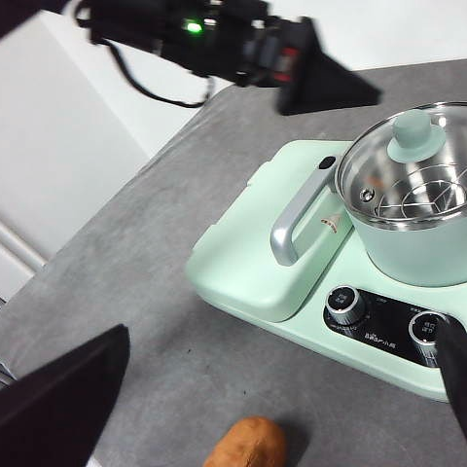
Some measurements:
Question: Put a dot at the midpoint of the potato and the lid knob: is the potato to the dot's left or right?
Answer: left

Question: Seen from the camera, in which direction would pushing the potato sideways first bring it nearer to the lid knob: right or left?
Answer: right

